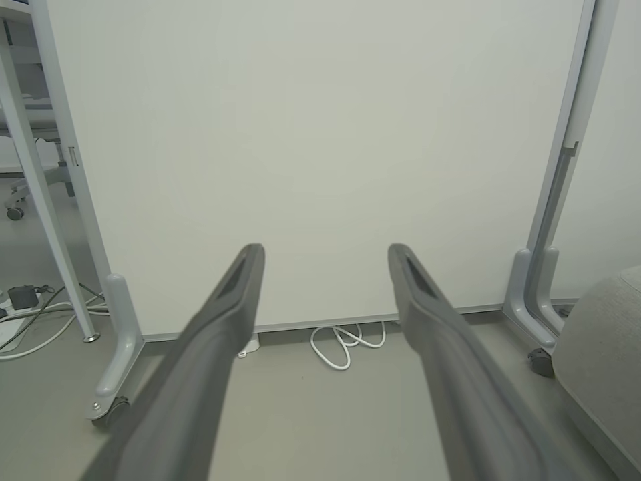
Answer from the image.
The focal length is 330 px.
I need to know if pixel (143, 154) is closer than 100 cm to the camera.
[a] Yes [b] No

a

